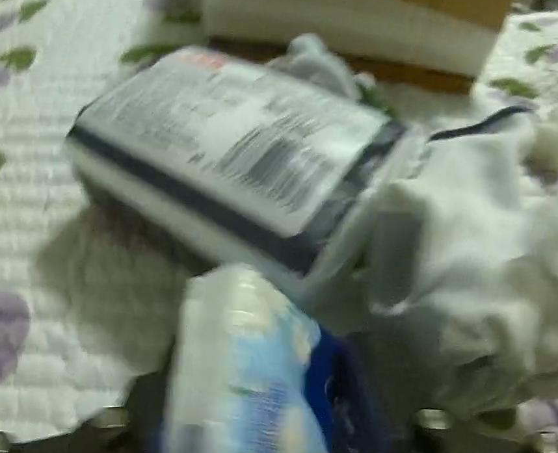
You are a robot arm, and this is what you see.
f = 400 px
Measured from the camera, the closer of point (257, 262) and point (322, 11) is point (257, 262).
Seen from the camera, of point (369, 127) and point (242, 238) the further one is point (369, 127).
Between point (268, 374) and point (141, 346), the one that lies farther from the camera is point (141, 346).
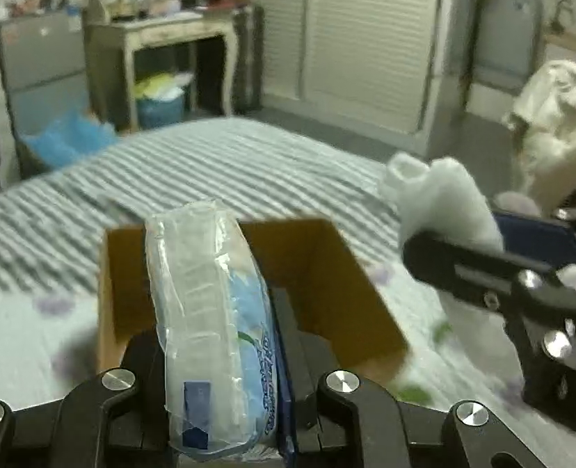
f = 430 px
Measured from the camera, the closer of point (200, 58) and point (10, 86) is point (10, 86).
Seen from the camera, of point (330, 34) and point (38, 182) the further one is point (330, 34).
Between point (536, 10) and point (304, 185), the one that lies farther from the camera is point (536, 10).
